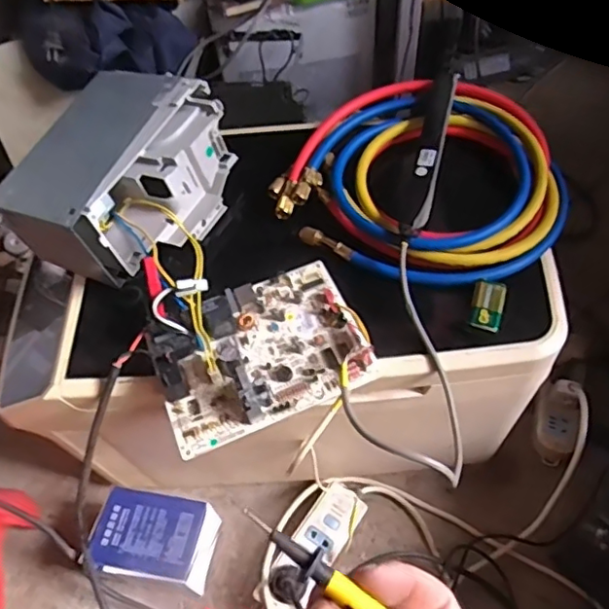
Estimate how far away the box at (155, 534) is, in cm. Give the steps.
Endpoints: (93, 524), (214, 553)
Real size: about 13.7 cm
Size in the image = sqrt((214 - 93)^2 + (553 - 524)^2) = 124 px
Focal length: about 580 px
Distance from the camera = focal length * real size / size in the image = 580 * 13.7 / 124 = 64.1 cm
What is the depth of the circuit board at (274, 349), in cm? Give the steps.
Endpoints: (165, 408), (358, 327)
Real size: about 16.8 cm
Size in the image = sqrt((358 - 165)^2 + (408 - 327)^2) = 209 px
Distance from the camera = focal length * real size / size in the image = 580 * 16.8 / 209 = 46.6 cm
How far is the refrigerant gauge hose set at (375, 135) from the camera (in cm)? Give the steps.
Endpoints: (269, 187), (566, 185)
Real size: about 28.1 cm
Size in the image = sqrt((566 - 269)^2 + (187 - 185)^2) = 297 px
Distance from the camera = focal length * real size / size in the image = 580 * 28.1 / 297 = 54.9 cm
